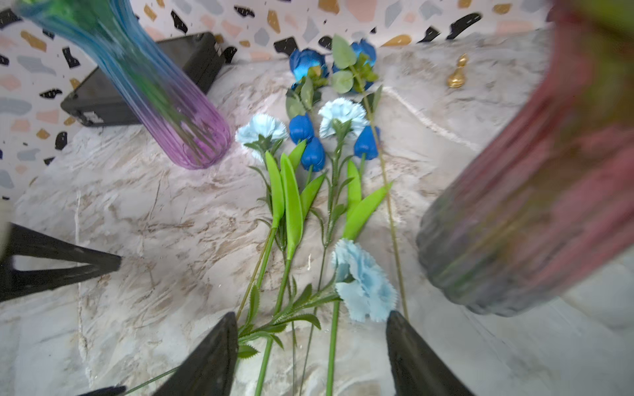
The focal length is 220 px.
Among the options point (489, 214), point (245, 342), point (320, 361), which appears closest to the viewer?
point (489, 214)

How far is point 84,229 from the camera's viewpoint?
357 mm

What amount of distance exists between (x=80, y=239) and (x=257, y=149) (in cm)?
31.5

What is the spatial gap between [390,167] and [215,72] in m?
0.445

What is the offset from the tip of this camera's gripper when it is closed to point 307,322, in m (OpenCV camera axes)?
(-0.006, 0.068, 0.129)

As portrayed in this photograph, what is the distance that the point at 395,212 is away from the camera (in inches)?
10.26

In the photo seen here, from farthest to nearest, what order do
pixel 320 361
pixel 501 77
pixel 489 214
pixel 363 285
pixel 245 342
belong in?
pixel 501 77 > pixel 245 342 > pixel 320 361 > pixel 363 285 > pixel 489 214

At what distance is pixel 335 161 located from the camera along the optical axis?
281mm

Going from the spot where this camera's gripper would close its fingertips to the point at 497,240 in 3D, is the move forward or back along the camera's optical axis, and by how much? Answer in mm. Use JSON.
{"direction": "forward", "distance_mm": 37}

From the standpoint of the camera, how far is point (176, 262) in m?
0.290

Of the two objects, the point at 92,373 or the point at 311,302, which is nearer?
the point at 311,302

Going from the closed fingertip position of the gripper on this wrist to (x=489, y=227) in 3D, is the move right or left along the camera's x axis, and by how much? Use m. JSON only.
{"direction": "right", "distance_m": 0.106}

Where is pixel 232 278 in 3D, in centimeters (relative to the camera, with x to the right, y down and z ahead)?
(-9.4, 9.1, 26.3)

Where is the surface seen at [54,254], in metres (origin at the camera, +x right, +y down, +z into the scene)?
(-0.205, 0.043, 0.175)

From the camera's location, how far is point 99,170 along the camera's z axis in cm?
42.7

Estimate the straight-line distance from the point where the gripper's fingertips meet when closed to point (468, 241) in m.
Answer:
0.121

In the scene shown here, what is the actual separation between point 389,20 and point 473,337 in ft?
1.595

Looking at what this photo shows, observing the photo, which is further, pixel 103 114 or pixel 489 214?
pixel 103 114

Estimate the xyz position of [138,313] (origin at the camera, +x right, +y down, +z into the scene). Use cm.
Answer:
(-20.9, 13.2, 26.6)

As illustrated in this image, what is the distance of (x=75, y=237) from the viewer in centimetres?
35.2

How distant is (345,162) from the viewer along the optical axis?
0.310m

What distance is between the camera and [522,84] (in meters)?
0.311

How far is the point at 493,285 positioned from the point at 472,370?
84 mm

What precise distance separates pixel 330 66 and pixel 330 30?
0.091m

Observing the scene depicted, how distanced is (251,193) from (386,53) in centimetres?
34.4

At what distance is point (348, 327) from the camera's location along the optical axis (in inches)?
8.43

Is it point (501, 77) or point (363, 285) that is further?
point (501, 77)
